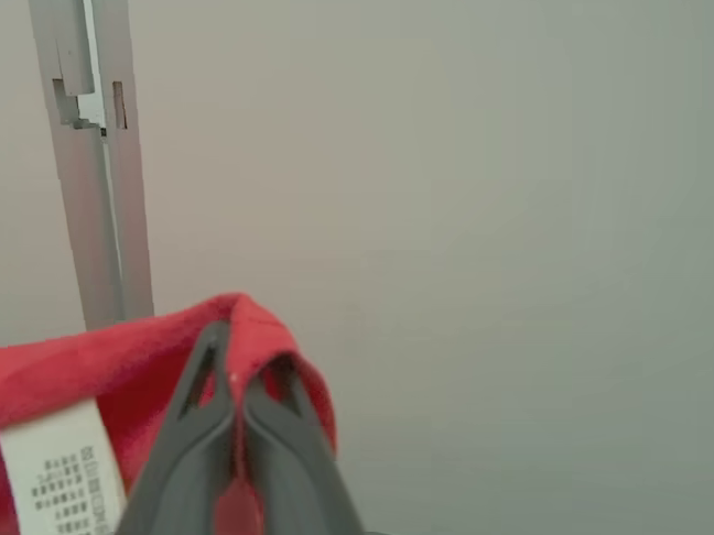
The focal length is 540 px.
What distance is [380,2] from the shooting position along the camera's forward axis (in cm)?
37.5

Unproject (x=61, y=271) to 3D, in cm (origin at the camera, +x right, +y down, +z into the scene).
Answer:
(-27.6, 0.3, 46.7)

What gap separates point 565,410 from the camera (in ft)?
1.613

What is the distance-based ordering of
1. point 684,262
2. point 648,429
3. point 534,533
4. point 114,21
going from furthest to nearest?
1. point 534,533
2. point 648,429
3. point 684,262
4. point 114,21

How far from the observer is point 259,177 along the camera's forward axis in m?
0.424

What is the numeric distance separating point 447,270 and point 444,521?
0.265m

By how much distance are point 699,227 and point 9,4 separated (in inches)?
20.66

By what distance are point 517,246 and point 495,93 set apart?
0.364 ft

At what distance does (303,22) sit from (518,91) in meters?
0.149

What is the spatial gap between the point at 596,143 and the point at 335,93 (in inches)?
6.87

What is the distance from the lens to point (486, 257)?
44.2 centimetres

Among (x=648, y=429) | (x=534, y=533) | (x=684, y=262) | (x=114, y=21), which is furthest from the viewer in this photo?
(x=534, y=533)

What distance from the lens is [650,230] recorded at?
0.429 m

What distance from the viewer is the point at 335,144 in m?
0.412

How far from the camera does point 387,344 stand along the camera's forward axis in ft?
1.564

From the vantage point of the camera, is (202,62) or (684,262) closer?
(202,62)

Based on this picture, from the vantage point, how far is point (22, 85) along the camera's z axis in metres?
0.401

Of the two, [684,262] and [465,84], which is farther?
[684,262]

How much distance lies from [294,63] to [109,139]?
0.162 m

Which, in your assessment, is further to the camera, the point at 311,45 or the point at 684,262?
the point at 684,262

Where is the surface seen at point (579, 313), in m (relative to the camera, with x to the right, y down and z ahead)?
(0.161, 0.035, 0.457)

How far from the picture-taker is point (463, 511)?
1.786ft

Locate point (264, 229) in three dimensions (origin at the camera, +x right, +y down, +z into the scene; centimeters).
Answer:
(-7.4, -3.1, 44.1)
